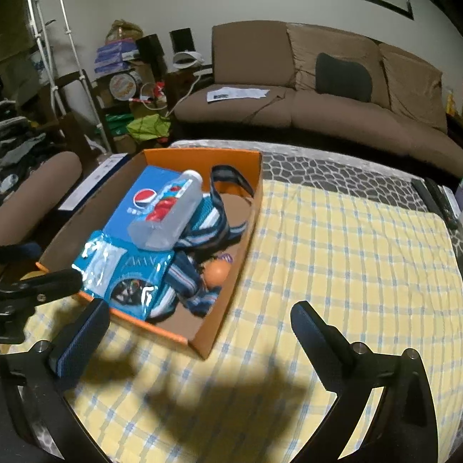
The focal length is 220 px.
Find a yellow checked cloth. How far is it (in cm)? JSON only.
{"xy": [376, 270], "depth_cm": 24.6}
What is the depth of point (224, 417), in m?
0.17
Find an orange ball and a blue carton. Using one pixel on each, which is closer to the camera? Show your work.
Orange ball: pixel (216, 270), depth ≈ 25.0 cm
Blue carton: pixel (153, 177), depth ≈ 38.3 cm
Compare the depths: 25.0 < 38.3
Closer: orange ball
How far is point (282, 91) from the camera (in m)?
0.97
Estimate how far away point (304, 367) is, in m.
0.19
